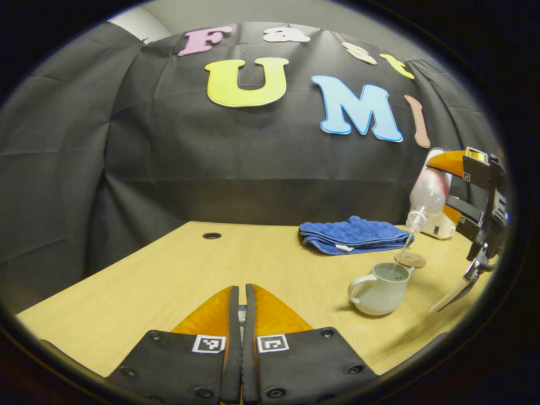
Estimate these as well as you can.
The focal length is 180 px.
25 inches: is the folded blue towel at pixel (352, 233) farther than that from the camera? Return JSON. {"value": false}
depth from camera for the white teapot at pixel (381, 289)
Give it in inches. Return JSON. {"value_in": 7}
Is the spot at pixel (302, 174) nearer than 17 inches to the camera or not? Return JSON. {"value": false}
camera to the spot at pixel (165, 104) distance pls
Give it in inches. Return JSON. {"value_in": 21}
Which one is farther, camera-wise: the spot at pixel (356, 297) or the spot at pixel (323, 185)? Return JSON. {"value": "spot at pixel (323, 185)"}
How far apart are the spot at pixel (291, 157) and the spot at pixel (302, 174) in real space, point to point, in inches? Return JSON. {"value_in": 3}
the camera and the spot at pixel (291, 157) more than 10 inches apart? Return JSON. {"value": true}
